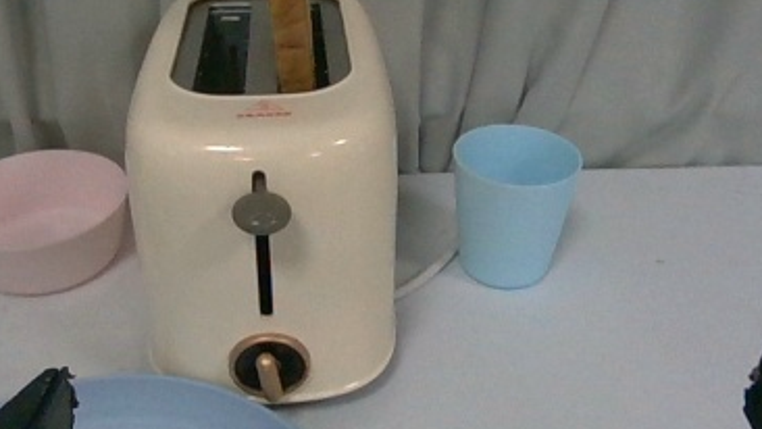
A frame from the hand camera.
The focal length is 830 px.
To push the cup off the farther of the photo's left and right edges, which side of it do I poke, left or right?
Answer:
Right.
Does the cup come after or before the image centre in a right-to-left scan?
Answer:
Before.
